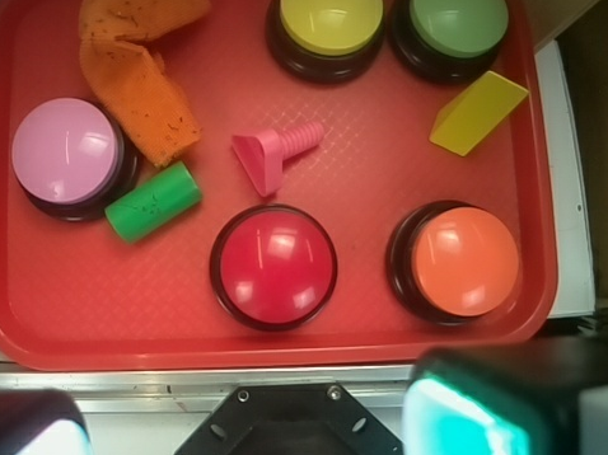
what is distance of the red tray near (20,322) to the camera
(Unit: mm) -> ~300 millimeters
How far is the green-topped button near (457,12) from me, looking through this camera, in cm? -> ~28.1 centimeters
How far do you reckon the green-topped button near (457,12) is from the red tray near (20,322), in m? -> ~0.383 meters
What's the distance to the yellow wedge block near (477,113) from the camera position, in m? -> ~0.275 meters
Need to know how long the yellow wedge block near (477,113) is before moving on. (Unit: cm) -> ~6.6 centimeters
